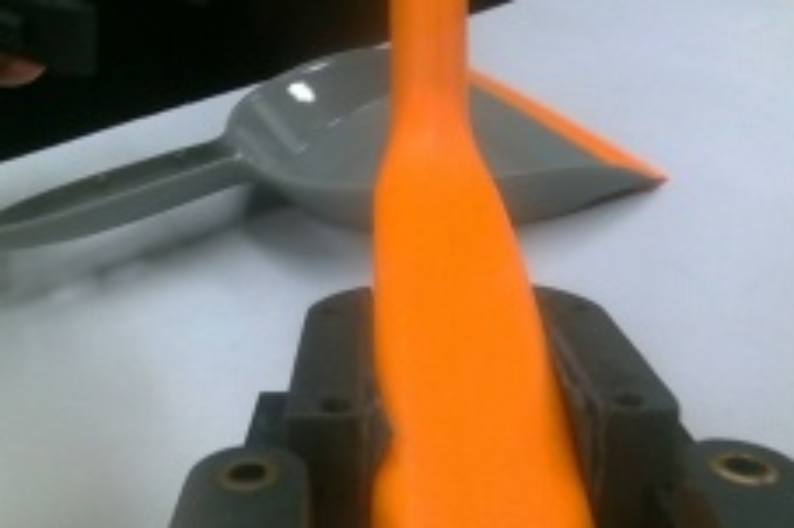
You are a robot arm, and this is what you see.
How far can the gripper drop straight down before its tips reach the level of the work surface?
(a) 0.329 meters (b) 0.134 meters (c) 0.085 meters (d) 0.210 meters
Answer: (c)
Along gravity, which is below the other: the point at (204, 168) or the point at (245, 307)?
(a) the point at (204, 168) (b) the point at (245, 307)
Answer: (b)
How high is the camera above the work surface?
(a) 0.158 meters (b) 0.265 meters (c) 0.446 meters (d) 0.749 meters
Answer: (a)
